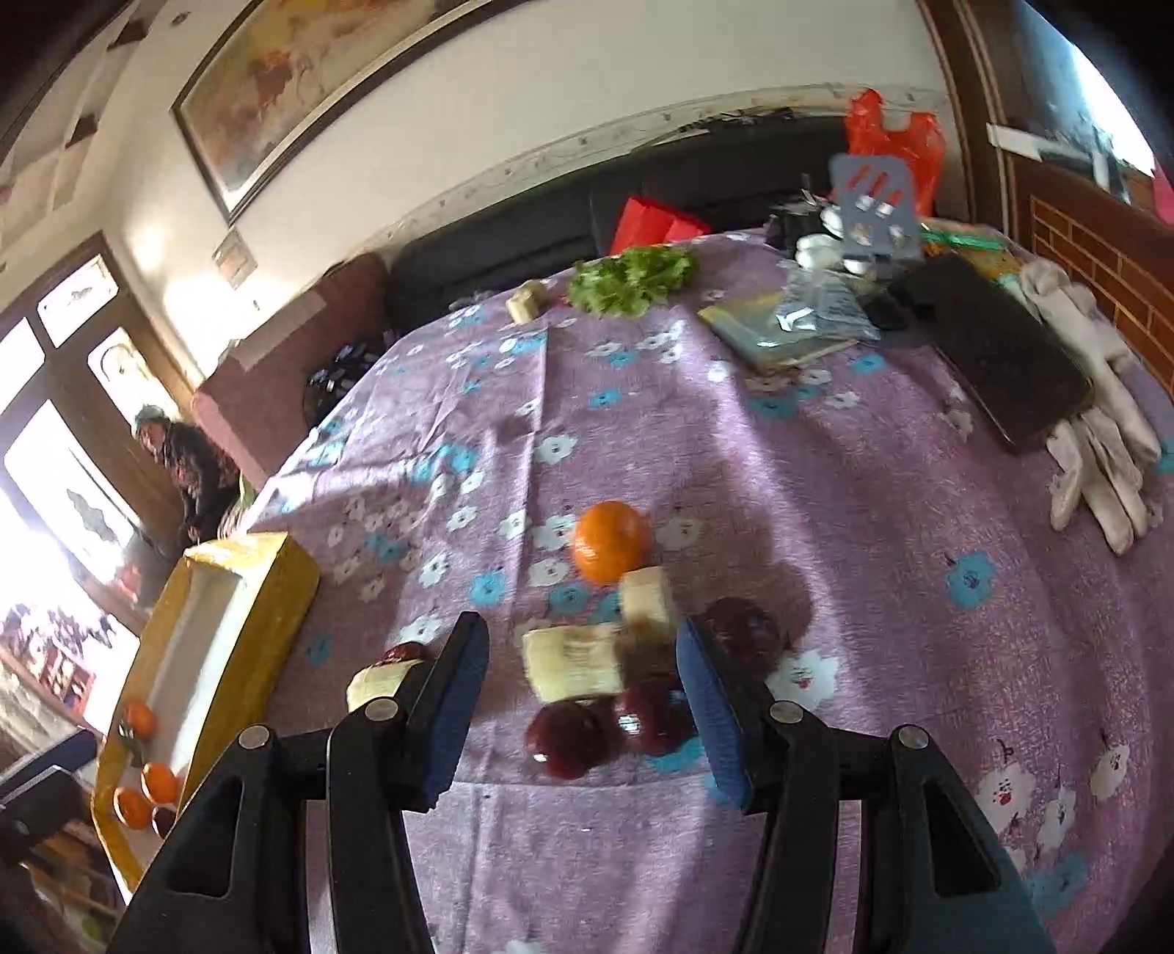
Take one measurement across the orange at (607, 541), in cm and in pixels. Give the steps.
Actual span ≈ 3.3 cm
Endpoints: (575, 562), (644, 520)
Apparent span = sqrt((644 - 575)^2 + (562 - 520)^2) = 81 px
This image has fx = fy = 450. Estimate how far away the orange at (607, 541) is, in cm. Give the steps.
Depth = focal length * actual span / apparent span = 450 * 3.3 / 81 = 18.3 cm
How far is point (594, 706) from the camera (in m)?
0.151
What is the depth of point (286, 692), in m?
0.225
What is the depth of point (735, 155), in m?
0.936
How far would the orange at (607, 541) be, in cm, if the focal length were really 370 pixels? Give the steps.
Depth = focal length * actual span / apparent span = 370 * 3.3 / 81 = 15.1 cm
